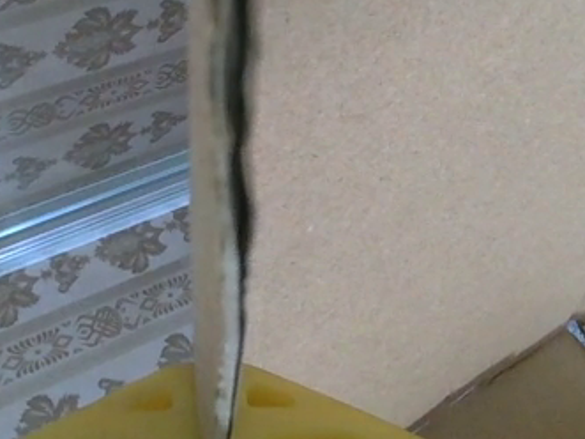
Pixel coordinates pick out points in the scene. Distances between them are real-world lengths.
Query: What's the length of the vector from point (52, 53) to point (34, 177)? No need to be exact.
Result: Approximately 6 inches
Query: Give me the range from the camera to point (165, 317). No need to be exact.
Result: Approximately 26 inches
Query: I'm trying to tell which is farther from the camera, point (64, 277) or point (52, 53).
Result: Point (64, 277)
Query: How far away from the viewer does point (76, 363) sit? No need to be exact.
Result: Approximately 25 inches
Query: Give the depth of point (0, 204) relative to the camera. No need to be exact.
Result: Approximately 25 inches
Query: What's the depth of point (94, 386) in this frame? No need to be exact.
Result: Approximately 24 inches
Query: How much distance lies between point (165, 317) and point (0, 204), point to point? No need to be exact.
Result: Approximately 7 inches
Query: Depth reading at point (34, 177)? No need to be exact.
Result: Approximately 24 inches
